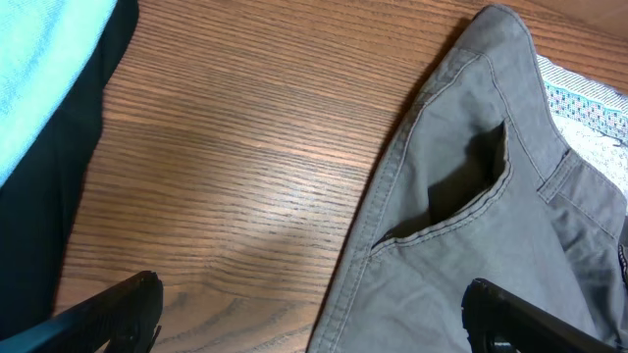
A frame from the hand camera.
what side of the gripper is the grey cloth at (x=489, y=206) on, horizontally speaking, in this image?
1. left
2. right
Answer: 2
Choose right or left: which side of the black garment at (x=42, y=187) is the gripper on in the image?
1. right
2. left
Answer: 1
